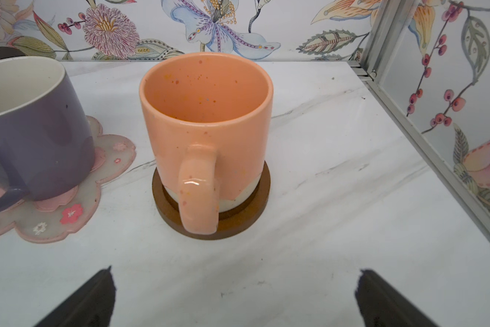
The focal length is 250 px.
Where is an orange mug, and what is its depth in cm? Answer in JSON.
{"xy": [205, 93], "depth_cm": 21.5}
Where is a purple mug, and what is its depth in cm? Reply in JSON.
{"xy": [6, 113], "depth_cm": 16.0}
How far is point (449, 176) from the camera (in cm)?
31.2
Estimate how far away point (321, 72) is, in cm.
40.0
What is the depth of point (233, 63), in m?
0.197
